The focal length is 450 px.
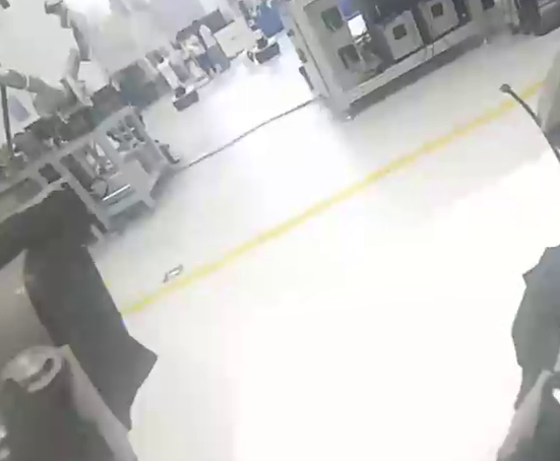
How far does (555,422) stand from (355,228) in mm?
1966

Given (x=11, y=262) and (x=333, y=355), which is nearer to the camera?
(x=11, y=262)

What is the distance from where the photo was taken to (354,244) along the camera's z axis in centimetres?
191.5

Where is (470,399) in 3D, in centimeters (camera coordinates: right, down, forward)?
(15.3, 13.4, 35.0)

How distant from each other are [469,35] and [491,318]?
9.661 feet

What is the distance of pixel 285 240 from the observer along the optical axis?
2325 mm

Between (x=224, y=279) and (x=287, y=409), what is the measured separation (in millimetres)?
1928

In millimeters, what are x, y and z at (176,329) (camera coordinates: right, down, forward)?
(-476, 468, 2197)

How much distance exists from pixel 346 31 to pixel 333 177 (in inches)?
39.38

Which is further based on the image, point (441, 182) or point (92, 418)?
point (441, 182)

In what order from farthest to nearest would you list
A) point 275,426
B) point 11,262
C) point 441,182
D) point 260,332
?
point 441,182, point 260,332, point 275,426, point 11,262

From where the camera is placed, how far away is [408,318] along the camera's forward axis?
458mm

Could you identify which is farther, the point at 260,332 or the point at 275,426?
the point at 260,332

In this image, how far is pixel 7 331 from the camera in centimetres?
9.1

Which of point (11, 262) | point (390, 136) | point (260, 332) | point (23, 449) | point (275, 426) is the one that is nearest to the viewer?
point (23, 449)

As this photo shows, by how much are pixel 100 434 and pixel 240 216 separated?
2781 mm

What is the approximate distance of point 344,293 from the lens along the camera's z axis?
54.8 cm

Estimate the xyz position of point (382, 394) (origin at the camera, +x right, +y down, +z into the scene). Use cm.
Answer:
(9.4, 14.6, 40.0)

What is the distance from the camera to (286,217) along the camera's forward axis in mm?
2448

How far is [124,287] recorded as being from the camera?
2932 mm

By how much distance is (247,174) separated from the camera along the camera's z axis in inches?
136.16

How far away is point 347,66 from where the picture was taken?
2.910 m

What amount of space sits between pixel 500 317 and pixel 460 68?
2808 millimetres
